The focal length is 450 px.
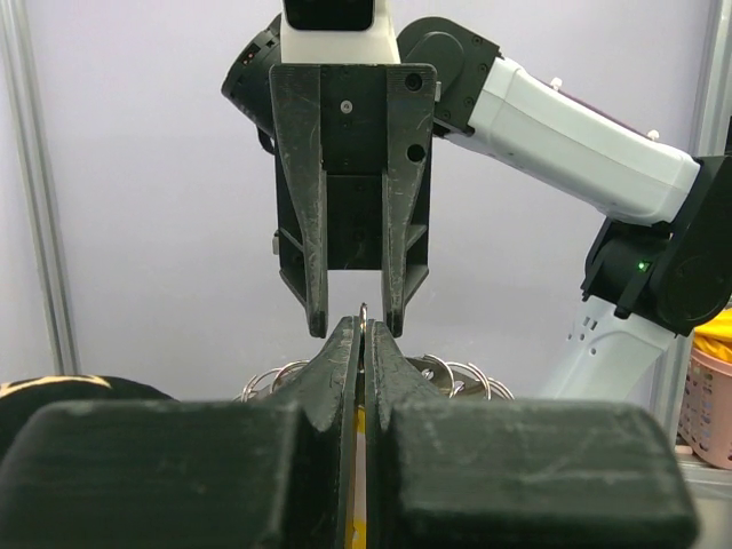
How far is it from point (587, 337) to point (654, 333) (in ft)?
0.160

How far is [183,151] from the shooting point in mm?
726

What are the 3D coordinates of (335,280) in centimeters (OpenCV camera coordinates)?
(-4.9, 0.7, 73.1)

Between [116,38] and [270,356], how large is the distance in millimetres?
570

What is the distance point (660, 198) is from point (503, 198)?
1.127 ft

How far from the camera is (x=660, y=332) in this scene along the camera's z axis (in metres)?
0.348

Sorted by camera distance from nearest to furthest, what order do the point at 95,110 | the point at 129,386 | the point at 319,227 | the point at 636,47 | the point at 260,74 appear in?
the point at 319,227
the point at 260,74
the point at 129,386
the point at 636,47
the point at 95,110

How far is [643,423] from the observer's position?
3.4 centimetres

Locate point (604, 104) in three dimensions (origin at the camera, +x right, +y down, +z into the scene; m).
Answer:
(0.329, -0.237, 0.613)

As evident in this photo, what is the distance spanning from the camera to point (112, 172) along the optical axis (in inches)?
29.65

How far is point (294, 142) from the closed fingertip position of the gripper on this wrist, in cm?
9.2

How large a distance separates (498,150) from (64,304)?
832 millimetres

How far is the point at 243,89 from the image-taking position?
10.81 inches

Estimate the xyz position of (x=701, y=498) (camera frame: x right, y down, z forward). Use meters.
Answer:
(0.446, 0.295, 0.590)

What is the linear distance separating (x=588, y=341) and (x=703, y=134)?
402mm

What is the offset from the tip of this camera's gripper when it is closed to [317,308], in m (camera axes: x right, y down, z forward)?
(-0.016, -0.005, 0.016)

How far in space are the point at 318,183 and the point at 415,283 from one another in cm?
7.0

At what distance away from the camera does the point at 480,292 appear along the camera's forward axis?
697 mm

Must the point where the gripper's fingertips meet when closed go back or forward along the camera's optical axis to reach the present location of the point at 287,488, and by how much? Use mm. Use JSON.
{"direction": "back", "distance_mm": 115}

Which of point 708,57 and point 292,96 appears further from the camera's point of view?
point 708,57

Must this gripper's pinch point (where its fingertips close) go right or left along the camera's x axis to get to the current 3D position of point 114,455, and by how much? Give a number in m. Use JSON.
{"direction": "left", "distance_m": 0.016}

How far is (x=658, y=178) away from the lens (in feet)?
1.049

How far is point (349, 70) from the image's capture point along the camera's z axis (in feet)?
0.658

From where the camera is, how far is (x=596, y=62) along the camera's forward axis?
60.3cm

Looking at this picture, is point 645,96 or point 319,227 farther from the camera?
point 645,96

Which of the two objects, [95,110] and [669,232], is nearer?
[669,232]

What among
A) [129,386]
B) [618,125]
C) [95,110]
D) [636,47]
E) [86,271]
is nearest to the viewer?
[618,125]
